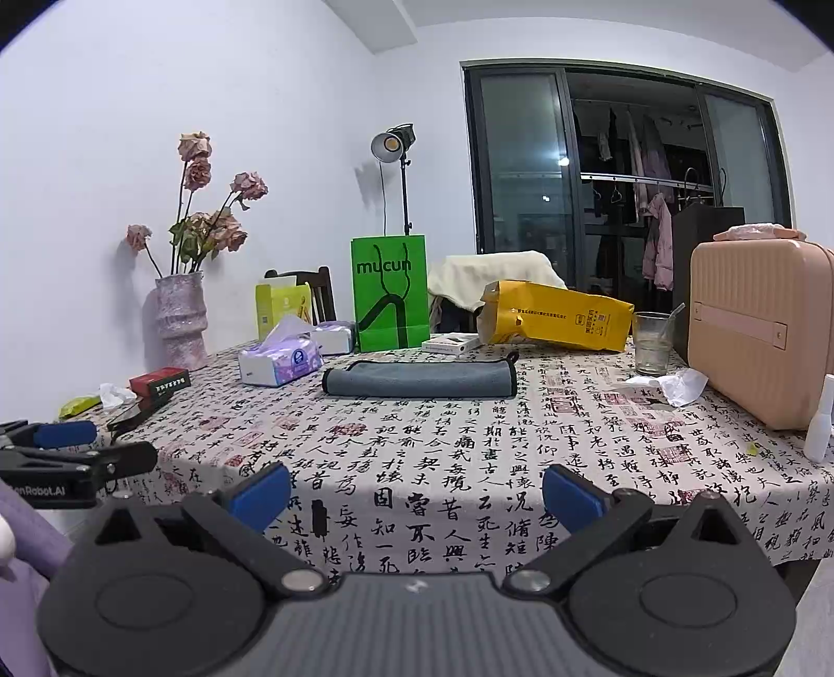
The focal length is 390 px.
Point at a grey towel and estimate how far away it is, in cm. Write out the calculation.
Location: (363, 379)
Edge pixels: (322, 386), (515, 374)
Size in the image = √((515 − 322)² + (386 − 374)²) = 193 px
True size ≈ 29.4 cm
Depth = focal length × true size / size in the image = 390 × 29.4 / 193 = 59.4 cm
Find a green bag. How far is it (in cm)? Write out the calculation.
Location: (389, 266)
Edge pixels: (354, 295), (426, 291)
Size in the image = √((426 − 354)² + (295 − 291)²) = 72 px
True size ≈ 17.2 cm
Depth = focal length × true size / size in the image = 390 × 17.2 / 72 = 93.2 cm
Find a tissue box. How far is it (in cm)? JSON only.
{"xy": [285, 360], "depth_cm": 67.2}
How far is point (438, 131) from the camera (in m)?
2.09
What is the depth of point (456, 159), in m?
2.13
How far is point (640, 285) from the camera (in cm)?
323.7
